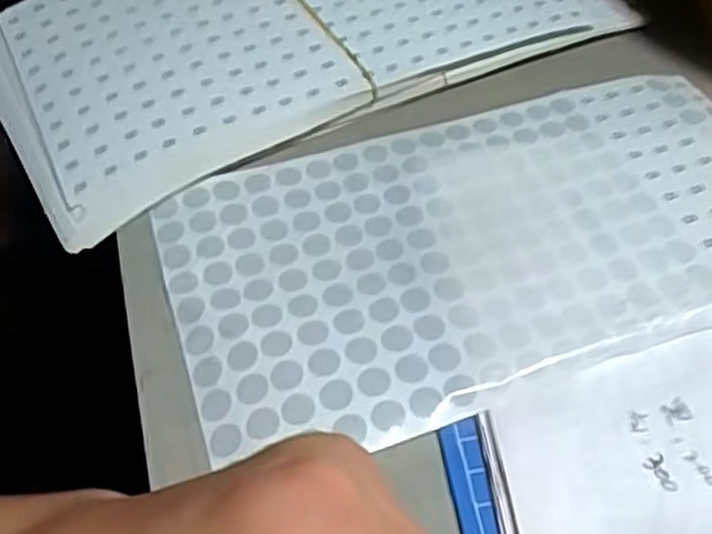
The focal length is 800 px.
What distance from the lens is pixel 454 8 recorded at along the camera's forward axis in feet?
1.12

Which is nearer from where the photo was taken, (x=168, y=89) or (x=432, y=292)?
(x=432, y=292)

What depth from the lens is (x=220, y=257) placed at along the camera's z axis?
0.28 meters

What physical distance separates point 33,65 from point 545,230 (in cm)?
22.4

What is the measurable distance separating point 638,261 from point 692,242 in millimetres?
22

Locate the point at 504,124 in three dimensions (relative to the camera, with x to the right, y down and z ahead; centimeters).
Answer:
(5.9, -5.7, 31.4)

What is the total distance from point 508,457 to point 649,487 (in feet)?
0.13

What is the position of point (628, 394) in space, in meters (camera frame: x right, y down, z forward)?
(0.083, 0.039, 0.243)

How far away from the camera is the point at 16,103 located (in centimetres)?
33.2

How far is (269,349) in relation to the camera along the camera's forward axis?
0.25 meters

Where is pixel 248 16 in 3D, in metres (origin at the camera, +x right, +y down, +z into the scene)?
(-0.046, -0.107, 0.339)

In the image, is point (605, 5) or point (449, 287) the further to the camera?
point (605, 5)

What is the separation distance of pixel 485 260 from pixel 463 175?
1.62 inches

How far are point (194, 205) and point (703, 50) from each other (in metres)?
0.33

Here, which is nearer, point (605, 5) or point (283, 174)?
point (283, 174)

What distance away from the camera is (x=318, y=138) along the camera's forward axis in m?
0.31

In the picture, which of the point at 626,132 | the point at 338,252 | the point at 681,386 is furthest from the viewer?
the point at 626,132

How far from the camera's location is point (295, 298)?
26.6 centimetres

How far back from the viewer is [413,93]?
0.33 m

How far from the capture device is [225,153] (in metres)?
0.29

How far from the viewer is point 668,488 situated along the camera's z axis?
227 millimetres

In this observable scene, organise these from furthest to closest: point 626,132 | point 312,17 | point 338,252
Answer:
point 312,17 → point 626,132 → point 338,252

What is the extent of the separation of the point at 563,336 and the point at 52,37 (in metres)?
0.25
